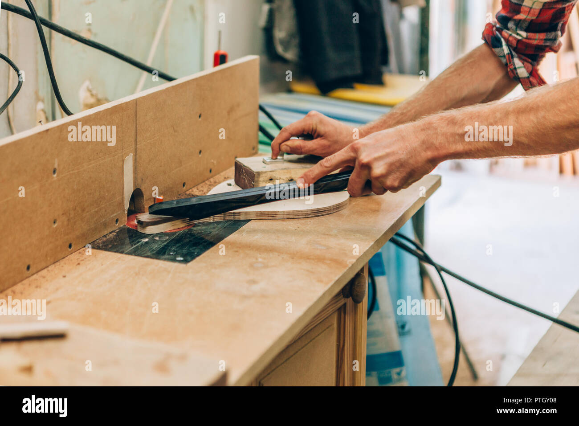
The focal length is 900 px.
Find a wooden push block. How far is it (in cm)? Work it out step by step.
Position in the image: (271, 170)
Endpoints: (235, 175), (319, 160)
Apparent size = √((319 - 235)² + (175 - 160)²) = 85 px
Physical size ≈ 13.7 cm
Distance = focal length × physical size / apparent size = 900 × 13.7 / 85 = 145.1 cm
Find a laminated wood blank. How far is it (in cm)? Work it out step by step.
Position in the image: (253, 211)
Endpoints: (136, 223), (348, 200)
Apparent size = √((348 - 136)² + (223 - 200)²) = 213 px
Physical size ≈ 32.3 cm
Distance = focal length × physical size / apparent size = 900 × 32.3 / 213 = 136.5 cm
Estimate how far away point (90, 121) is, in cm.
122.4
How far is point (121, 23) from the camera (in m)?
1.864
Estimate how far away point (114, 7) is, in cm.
183.1
